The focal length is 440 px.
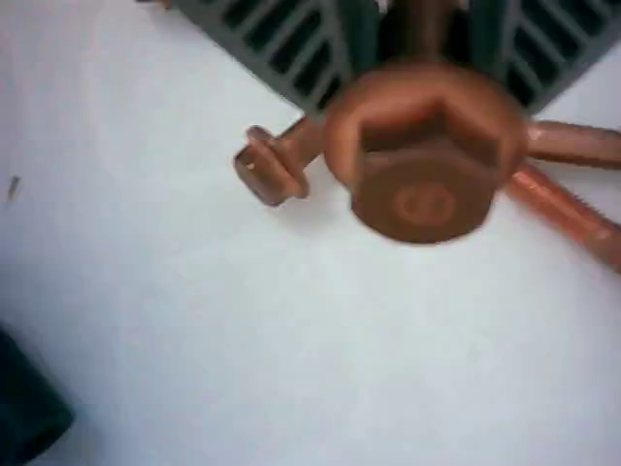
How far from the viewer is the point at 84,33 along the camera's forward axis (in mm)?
229

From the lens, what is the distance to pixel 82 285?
27.2 centimetres

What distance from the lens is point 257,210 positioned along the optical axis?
0.798ft

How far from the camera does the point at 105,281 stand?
0.269 metres

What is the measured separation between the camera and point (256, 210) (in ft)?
0.798
